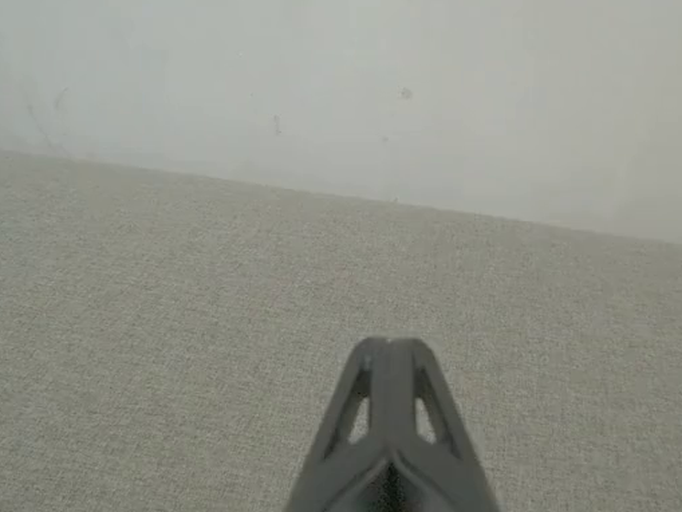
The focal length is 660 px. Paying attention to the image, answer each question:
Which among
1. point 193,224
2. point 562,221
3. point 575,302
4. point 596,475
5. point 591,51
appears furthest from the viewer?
point 562,221

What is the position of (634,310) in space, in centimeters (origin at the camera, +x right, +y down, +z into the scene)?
(17.7, 3.3, 38.6)

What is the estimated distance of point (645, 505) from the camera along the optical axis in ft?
0.861

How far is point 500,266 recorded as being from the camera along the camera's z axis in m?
0.422

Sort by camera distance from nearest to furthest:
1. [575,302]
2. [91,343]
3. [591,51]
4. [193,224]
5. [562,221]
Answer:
[91,343]
[575,302]
[193,224]
[591,51]
[562,221]

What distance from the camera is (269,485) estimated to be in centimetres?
26.6

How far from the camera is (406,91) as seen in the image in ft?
1.977

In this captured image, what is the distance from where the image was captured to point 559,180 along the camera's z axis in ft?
2.012

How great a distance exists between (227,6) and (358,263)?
0.314 m

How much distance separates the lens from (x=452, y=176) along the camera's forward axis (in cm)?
63.6

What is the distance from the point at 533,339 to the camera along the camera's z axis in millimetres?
354

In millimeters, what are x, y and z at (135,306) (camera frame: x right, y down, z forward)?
(-108, 27, 361)

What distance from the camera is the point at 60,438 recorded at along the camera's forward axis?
0.283 m

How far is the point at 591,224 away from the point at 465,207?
0.405 ft

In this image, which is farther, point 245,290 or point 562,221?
point 562,221

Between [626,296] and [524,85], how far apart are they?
24.9 centimetres

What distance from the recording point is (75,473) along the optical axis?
27.0 centimetres

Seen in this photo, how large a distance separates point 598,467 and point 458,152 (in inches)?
15.48

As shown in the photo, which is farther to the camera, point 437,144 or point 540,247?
point 437,144

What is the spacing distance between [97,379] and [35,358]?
36 mm

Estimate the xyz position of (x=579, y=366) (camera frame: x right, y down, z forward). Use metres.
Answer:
(0.124, 0.058, 0.335)

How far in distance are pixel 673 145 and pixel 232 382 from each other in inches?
18.11

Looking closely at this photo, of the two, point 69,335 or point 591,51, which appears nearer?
point 69,335
